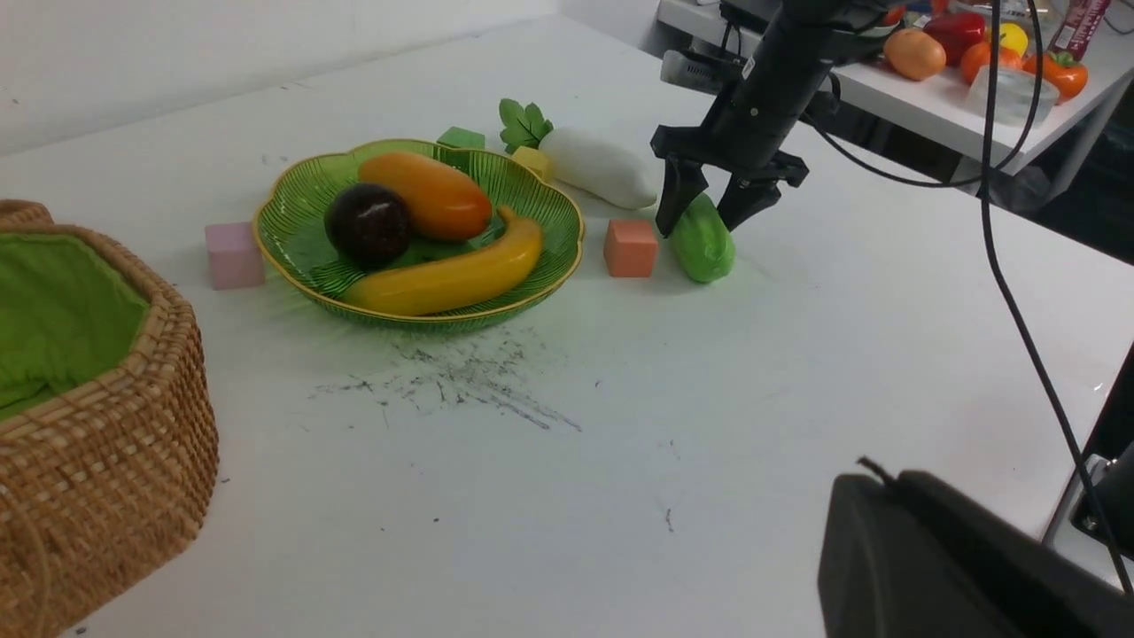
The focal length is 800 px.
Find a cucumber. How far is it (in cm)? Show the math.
Position in the image: (702, 245)
Edges: (684, 213), (720, 277)
Size in pixels = sqrt((720 - 684)^2 + (277 - 213)^2) = 73 px
Physical size ≈ 5.9 cm
Depth = focal length * physical size / size in pixels = 800 * 5.9 / 73 = 64.7 cm
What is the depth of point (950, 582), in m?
0.088
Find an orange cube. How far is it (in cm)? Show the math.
Position in the image: (632, 242)
Edges: (630, 220), (630, 276)
Size in pixels = 276 - 220 = 56 px
Physical size ≈ 4.5 cm
Depth = focal length * physical size / size in pixels = 800 * 4.5 / 56 = 64.3 cm
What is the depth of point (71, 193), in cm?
62.4
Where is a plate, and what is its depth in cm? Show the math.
Position in the image: (297, 249)
Edges: (256, 214), (580, 257)
Size in pixels = sqrt((580 - 256)^2 + (257 - 214)^2) = 327 px
Physical size ≈ 23.3 cm
Depth = focal length * physical size / size in pixels = 800 * 23.3 / 327 = 57.0 cm
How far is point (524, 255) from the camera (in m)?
0.583
